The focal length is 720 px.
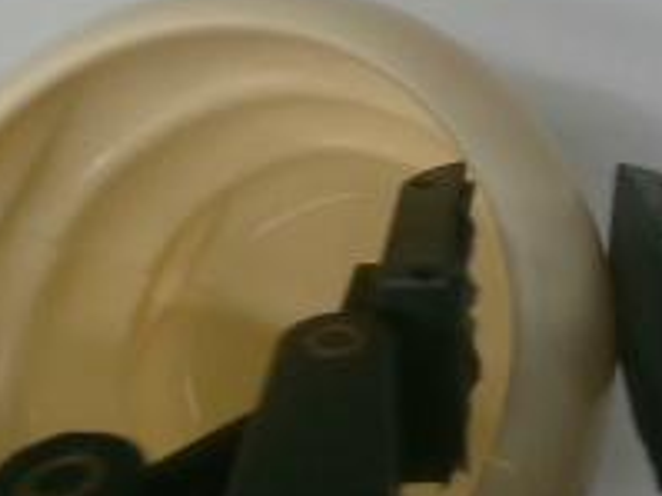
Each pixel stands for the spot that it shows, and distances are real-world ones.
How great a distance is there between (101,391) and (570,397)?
92 millimetres

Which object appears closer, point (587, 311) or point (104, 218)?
point (587, 311)

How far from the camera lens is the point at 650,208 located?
8.0 centimetres

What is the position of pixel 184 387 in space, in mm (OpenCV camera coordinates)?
(-31, 30, 170)

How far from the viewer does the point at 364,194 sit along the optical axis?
6.55 inches

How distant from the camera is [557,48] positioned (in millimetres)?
190

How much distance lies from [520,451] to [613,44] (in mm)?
148

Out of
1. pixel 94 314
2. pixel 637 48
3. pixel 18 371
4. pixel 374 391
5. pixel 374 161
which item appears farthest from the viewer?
pixel 637 48

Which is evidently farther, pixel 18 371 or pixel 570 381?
pixel 18 371

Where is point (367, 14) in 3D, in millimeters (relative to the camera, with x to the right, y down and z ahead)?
(5, -28, 86)

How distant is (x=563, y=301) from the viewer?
75 mm

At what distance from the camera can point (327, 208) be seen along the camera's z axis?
170mm

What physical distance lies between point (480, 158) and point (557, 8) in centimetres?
13.7

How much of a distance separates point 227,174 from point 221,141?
0.016 metres

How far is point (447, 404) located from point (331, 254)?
0.102 m

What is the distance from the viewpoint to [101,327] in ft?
0.448

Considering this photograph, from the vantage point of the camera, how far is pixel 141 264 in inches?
5.76

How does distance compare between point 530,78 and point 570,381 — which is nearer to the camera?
point 570,381

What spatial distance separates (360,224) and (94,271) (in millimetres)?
60

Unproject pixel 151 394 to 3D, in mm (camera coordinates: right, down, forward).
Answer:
(-36, 30, 160)

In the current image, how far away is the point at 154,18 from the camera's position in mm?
95

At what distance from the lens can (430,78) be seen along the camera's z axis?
8.0 centimetres

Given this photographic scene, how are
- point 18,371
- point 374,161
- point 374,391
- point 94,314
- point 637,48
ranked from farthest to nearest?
point 637,48 > point 374,161 > point 94,314 > point 18,371 > point 374,391
